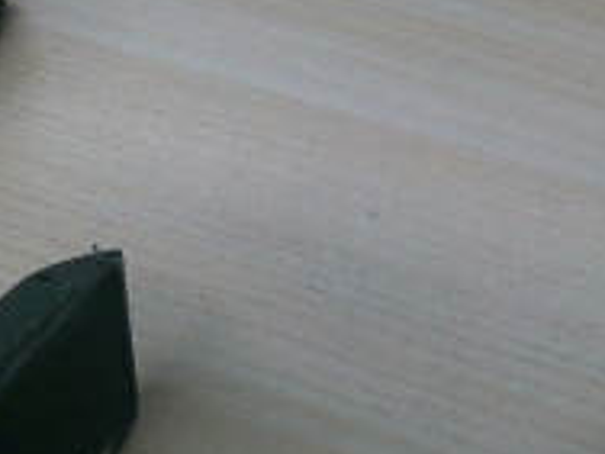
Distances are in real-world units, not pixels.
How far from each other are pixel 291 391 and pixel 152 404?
0.020m

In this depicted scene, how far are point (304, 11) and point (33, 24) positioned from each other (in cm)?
5.3

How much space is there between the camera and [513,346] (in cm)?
10.2

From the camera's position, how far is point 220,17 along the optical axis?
139mm

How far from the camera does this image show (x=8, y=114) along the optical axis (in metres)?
0.131

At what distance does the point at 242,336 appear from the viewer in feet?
0.349

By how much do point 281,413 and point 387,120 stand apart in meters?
0.055

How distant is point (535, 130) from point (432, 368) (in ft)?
0.159

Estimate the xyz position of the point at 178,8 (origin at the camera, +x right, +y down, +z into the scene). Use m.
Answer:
(-0.024, -0.043, 0.141)

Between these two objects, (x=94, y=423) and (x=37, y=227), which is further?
(x=37, y=227)

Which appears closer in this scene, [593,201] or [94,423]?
[94,423]

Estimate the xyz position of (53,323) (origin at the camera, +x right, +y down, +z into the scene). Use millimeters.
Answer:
(-23, 9, 68)

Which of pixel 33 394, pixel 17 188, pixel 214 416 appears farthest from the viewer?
pixel 17 188

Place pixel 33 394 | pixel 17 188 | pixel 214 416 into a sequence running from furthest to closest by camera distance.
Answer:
pixel 17 188
pixel 214 416
pixel 33 394

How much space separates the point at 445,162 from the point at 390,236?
0.018 m

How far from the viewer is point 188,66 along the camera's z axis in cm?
13.4

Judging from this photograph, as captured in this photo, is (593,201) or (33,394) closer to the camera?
(33,394)

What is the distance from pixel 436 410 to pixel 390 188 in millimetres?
38

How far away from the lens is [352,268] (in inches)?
4.36

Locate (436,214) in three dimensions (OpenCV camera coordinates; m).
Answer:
(0.022, -0.002, 0.115)

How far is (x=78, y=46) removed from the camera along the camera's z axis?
5.44 inches

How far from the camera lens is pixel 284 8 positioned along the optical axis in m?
0.140

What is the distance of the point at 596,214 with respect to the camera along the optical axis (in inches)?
4.43
